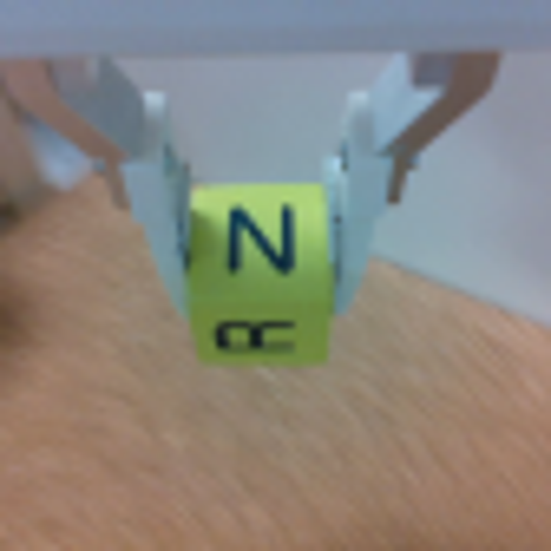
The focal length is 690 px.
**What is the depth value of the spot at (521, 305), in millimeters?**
That's 375 millimeters.

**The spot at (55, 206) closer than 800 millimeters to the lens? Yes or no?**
Yes.

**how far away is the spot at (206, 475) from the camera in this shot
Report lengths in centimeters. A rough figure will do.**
33 centimeters.

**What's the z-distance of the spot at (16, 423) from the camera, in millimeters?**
366 millimeters or so.

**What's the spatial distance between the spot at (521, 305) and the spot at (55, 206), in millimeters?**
Close to 313 millimeters.

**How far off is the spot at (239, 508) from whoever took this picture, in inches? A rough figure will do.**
Somewhere near 13 inches.

